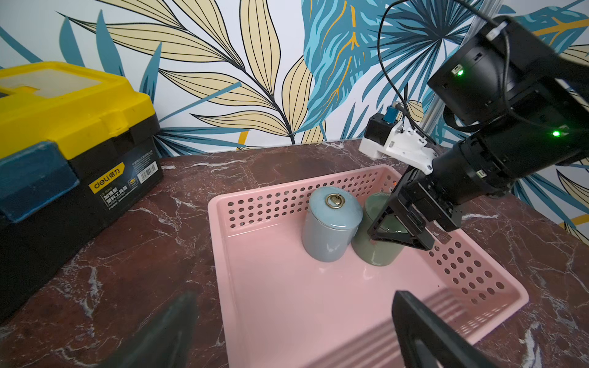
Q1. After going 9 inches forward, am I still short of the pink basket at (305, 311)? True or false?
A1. false

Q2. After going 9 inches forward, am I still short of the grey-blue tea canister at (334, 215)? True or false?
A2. false

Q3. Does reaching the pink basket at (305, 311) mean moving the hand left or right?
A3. right

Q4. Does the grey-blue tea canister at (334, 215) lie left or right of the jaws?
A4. right

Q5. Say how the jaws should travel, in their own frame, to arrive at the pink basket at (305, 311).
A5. right by 0.6 inches, down by 7.1 inches, forward by 4.4 inches

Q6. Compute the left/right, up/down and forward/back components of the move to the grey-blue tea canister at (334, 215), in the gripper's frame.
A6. right by 2.2 inches, down by 3.0 inches, forward by 6.7 inches

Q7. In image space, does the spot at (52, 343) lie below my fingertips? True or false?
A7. true

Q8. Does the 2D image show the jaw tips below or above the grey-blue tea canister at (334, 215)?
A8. below

